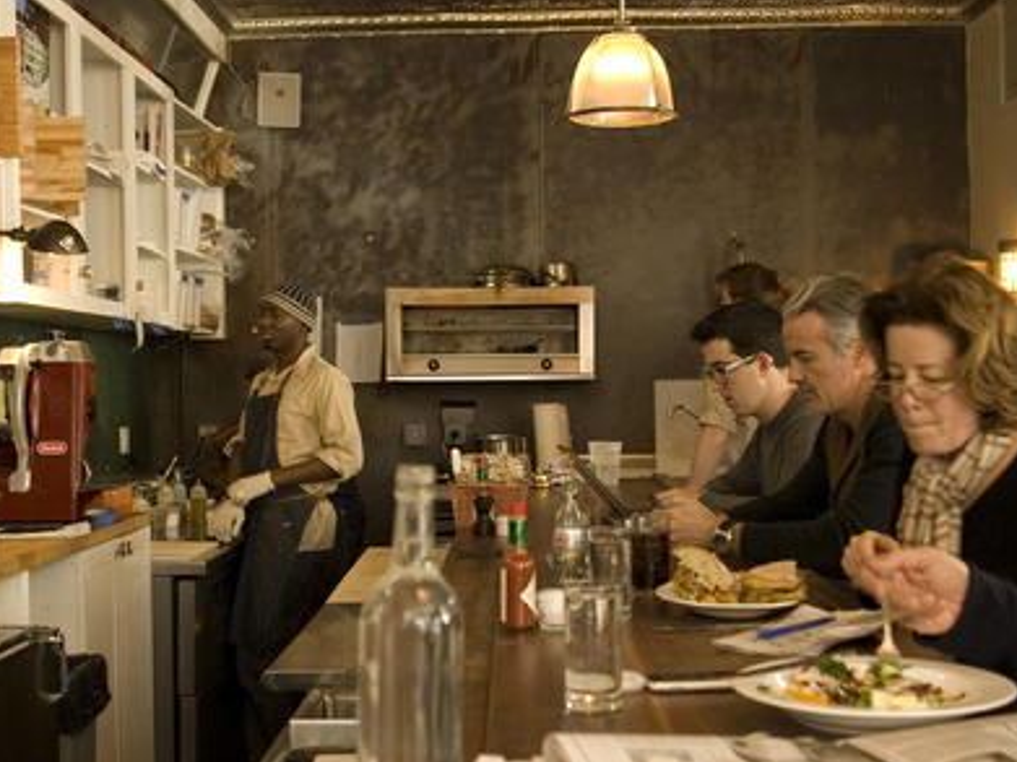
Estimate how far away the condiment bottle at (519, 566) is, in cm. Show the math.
Endpoints: (518, 501), (517, 631)
Physical span: about 20.9 cm
Span in pixels = sqrt((518 - 517)^2 + (631 - 501)^2) = 130 px
Focal length: about 1360 px
Distance from the camera = focal length * physical span / span in pixels = 1360 * 20.9 / 130 = 218.6 cm
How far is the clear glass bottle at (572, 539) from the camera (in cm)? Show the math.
Endpoints: (571, 479), (569, 584)
Physical span: about 16.9 cm
Span in pixels = sqrt((571 - 569)^2 + (584 - 479)^2) = 105 px
Distance from the camera = focal length * physical span / span in pixels = 1360 * 16.9 / 105 = 218.9 cm
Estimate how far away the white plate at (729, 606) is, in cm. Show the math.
Endpoints: (653, 592), (792, 609)
Physical span: about 23.0 cm
Span in pixels = sqrt((792 - 653)^2 + (609 - 592)^2) = 140 px
Distance from the camera = focal length * physical span / span in pixels = 1360 * 23.0 / 140 = 223.4 cm
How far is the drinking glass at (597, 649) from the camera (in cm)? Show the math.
Endpoints: (593, 584), (593, 715)
Physical span: about 15.6 cm
Span in pixels = 715 - 584 = 131 px
Distance from the camera = focal length * physical span / span in pixels = 1360 * 15.6 / 131 = 162.0 cm
